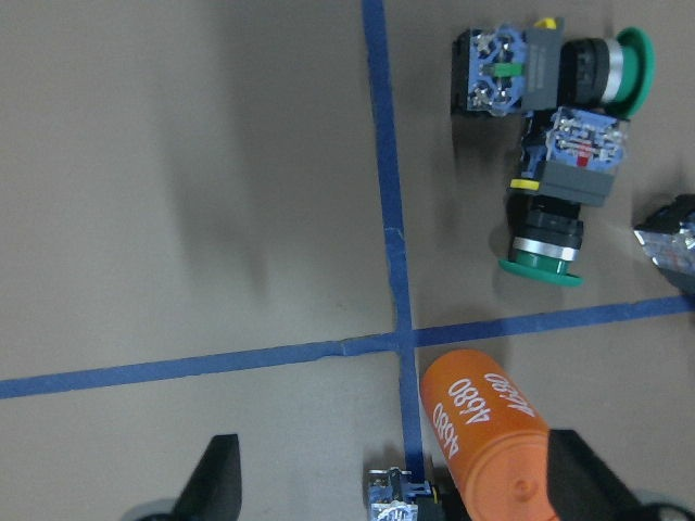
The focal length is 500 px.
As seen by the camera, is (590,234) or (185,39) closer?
(185,39)

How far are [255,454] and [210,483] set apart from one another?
16.0cm

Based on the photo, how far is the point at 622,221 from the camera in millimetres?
256

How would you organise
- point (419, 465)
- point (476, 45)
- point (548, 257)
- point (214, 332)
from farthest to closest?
point (419, 465) > point (214, 332) > point (548, 257) > point (476, 45)

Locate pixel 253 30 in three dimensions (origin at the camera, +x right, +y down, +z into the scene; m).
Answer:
(-0.043, -0.103, 0.224)

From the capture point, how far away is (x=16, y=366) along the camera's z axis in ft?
0.819

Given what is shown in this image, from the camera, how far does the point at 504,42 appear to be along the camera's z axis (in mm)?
206

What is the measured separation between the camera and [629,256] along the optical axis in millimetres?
260

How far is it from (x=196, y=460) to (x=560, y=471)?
0.651 feet

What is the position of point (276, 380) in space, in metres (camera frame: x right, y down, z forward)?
(-0.038, 0.061, 0.261)

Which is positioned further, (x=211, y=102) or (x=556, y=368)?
(x=556, y=368)

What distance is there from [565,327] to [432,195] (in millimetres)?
101

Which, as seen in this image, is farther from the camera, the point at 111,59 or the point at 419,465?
the point at 419,465

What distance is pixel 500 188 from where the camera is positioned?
0.248 metres

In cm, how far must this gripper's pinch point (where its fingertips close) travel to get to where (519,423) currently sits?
6.4

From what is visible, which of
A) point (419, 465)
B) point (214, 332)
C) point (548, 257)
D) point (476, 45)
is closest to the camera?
point (476, 45)

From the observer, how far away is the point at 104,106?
22.6 cm

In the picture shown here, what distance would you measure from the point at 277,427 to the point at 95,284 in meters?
0.117

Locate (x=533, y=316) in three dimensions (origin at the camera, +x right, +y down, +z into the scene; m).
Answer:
(0.096, 0.028, 0.264)

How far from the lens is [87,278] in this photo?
0.242 metres

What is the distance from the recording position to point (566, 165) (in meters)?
0.217

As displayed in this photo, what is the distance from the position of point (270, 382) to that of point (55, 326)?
109 millimetres

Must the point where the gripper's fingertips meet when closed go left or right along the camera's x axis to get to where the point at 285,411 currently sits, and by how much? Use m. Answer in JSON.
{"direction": "left", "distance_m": 0.047}

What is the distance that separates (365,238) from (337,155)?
4.2 centimetres

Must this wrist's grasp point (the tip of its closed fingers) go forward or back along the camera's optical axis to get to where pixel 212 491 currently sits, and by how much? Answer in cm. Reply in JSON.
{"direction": "back", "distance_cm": 4.2}

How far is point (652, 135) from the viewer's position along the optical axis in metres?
0.247

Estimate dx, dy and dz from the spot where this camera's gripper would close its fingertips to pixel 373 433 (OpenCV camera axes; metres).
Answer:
(0.000, 0.035, 0.112)
